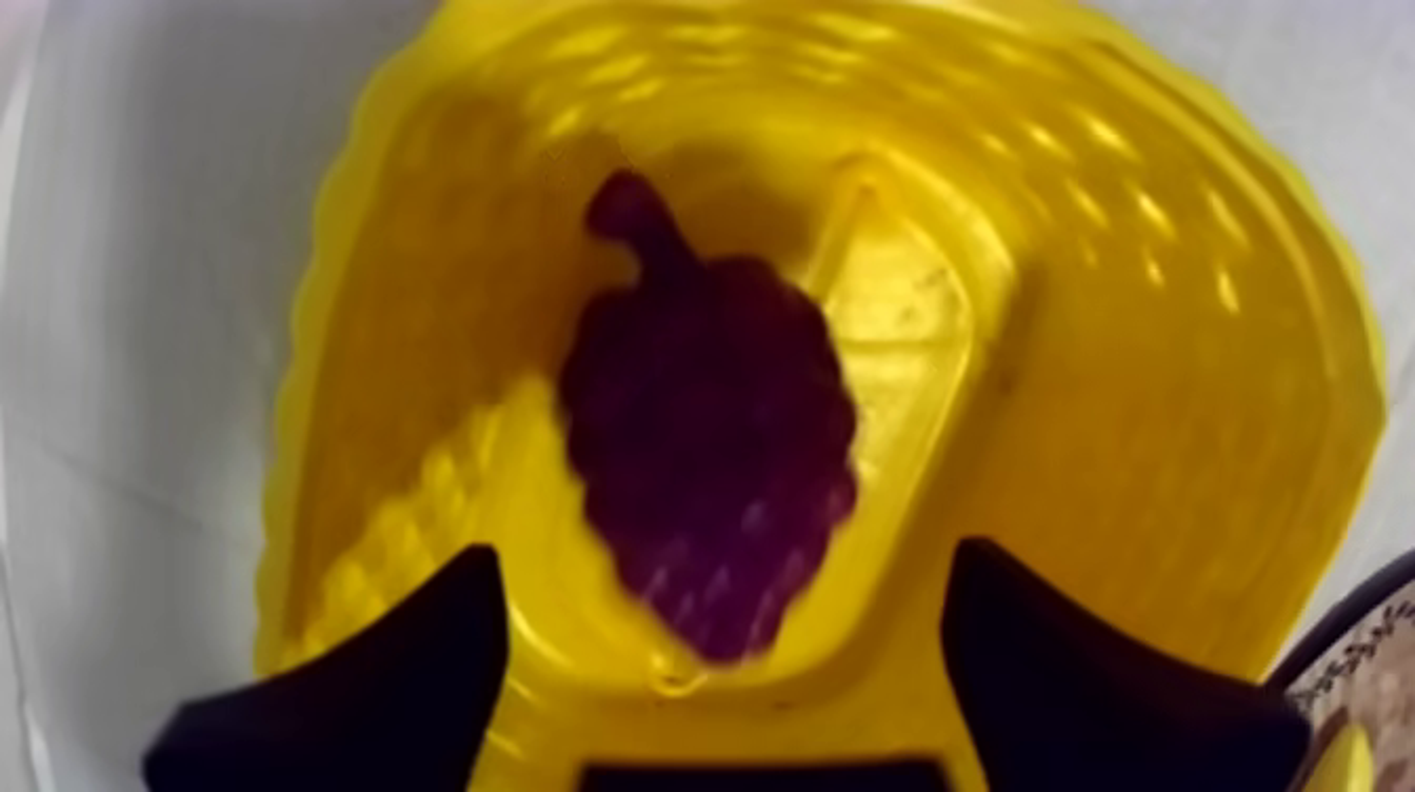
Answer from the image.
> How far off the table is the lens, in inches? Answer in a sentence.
It's 8.8 inches up.
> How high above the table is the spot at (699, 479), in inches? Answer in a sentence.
Its height is 2.2 inches.
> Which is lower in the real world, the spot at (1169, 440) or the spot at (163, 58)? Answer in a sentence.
The spot at (163, 58) is lower.
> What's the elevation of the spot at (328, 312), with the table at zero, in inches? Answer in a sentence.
It's 4.3 inches up.
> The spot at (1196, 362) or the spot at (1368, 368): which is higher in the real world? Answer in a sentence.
It's the spot at (1368, 368).
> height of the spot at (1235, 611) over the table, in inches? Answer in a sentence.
It's 4.0 inches up.
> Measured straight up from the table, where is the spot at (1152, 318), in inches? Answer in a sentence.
It's 1.8 inches up.
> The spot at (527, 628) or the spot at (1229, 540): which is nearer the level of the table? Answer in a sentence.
It's the spot at (527, 628).
